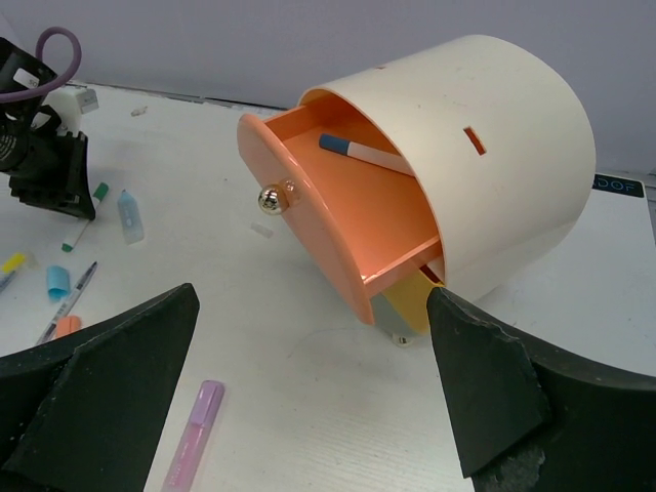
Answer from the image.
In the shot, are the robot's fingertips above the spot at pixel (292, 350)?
Yes

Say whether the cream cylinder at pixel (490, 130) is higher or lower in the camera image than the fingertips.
Higher

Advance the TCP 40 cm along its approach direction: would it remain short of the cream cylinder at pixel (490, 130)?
No

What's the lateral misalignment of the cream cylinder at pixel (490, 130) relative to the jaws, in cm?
Right 12.0 cm

